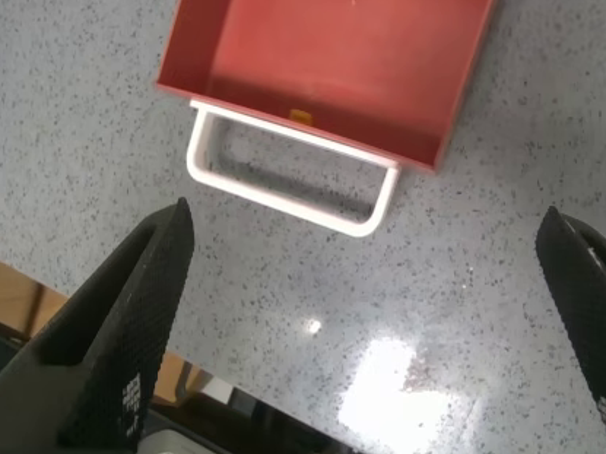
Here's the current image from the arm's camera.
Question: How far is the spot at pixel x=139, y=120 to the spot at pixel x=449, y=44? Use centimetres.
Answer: 25.2 cm

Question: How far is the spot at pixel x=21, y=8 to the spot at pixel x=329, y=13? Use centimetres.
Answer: 28.8 cm

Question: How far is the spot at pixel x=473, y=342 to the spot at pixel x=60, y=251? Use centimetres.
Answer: 35.6 cm

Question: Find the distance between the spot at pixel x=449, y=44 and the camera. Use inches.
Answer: 12.8 in

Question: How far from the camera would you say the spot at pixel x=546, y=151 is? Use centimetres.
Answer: 30.8 cm

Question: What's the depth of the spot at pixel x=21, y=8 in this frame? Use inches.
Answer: 17.4 in

